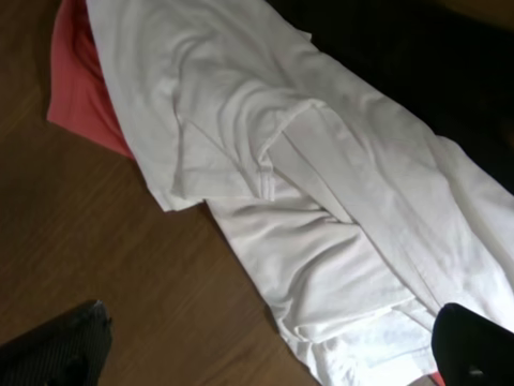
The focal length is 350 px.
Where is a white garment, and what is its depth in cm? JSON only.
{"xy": [377, 234], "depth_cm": 27.9}
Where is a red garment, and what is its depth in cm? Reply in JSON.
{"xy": [79, 112], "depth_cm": 28.8}
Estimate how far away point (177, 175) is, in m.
0.28
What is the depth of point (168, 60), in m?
0.28
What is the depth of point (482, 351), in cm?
7.4
